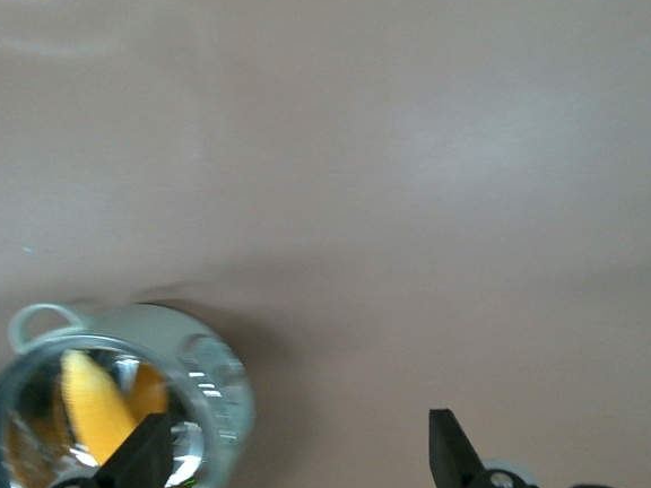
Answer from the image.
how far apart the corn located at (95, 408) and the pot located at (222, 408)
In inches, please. 5 in
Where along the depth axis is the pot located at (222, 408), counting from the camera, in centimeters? 43 cm
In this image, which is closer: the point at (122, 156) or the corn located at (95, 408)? the corn located at (95, 408)
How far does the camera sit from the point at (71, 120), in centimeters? 53 cm
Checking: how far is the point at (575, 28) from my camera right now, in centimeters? 47 cm
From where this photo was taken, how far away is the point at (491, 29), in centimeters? 48 cm
